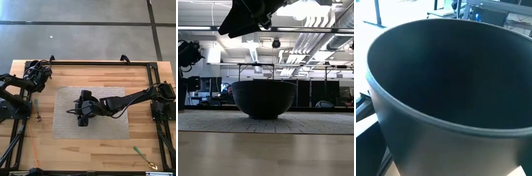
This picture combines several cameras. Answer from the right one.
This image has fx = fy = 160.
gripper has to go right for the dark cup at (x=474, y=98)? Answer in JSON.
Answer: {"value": true}
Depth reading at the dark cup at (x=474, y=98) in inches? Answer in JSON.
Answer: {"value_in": 4.9}
